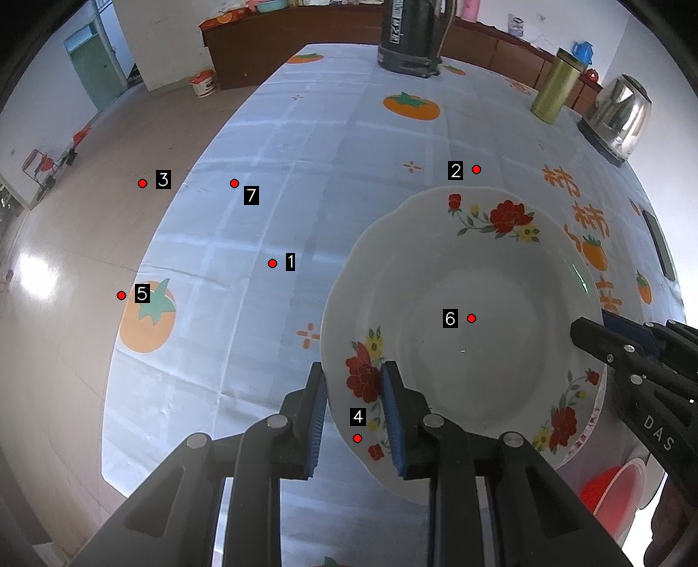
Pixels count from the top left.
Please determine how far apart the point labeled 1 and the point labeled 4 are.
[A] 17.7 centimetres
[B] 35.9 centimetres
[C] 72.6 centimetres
A

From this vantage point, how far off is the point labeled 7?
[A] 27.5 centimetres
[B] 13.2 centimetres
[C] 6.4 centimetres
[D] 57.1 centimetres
A

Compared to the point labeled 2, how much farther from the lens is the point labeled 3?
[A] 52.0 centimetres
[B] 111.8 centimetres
B

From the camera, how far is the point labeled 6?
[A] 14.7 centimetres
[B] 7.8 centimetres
A

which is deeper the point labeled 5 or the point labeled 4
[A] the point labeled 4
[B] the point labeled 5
B

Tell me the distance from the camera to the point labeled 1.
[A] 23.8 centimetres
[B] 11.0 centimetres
A

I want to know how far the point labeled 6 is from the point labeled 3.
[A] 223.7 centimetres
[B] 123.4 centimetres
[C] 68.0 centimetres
A

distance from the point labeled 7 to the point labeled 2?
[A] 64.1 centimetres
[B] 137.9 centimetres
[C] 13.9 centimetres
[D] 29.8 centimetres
D

